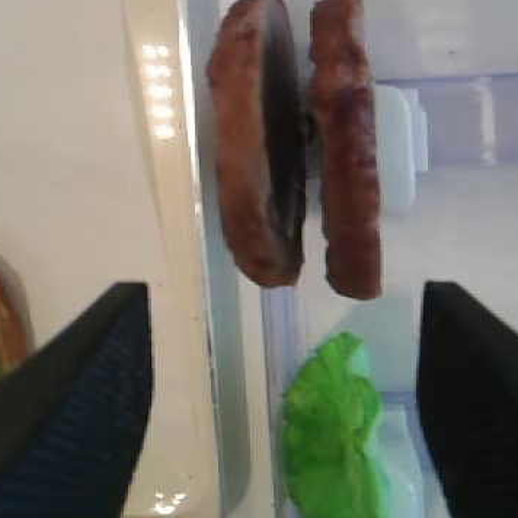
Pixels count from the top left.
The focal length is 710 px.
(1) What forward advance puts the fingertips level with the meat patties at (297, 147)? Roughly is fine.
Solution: about 93mm
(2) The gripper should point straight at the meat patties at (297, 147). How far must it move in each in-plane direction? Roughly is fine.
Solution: 4mm to the right, then 1mm up
